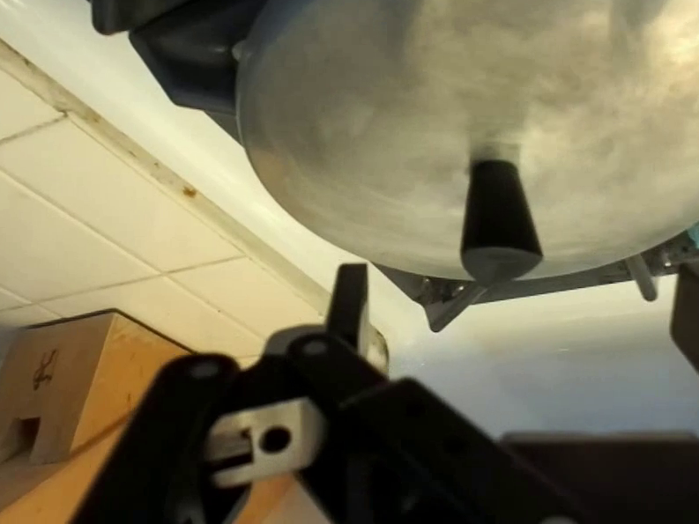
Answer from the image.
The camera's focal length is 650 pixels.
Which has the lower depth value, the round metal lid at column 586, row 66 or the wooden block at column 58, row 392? round metal lid
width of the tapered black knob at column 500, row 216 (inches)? 0.8
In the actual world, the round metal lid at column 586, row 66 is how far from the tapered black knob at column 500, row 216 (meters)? 0.045
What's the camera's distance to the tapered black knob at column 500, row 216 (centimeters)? 17.6
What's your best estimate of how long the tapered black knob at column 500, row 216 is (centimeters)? 3.7
